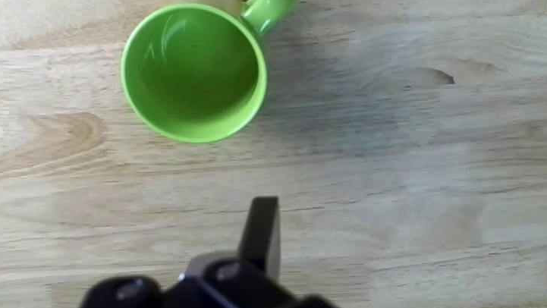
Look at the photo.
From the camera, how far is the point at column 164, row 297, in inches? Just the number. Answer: 4.5
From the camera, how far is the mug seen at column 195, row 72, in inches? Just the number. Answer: 17.0
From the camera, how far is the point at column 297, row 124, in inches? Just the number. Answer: 17.7
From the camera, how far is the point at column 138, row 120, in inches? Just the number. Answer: 17.7
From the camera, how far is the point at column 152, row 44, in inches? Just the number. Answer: 15.4
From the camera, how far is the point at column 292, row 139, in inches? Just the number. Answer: 17.9
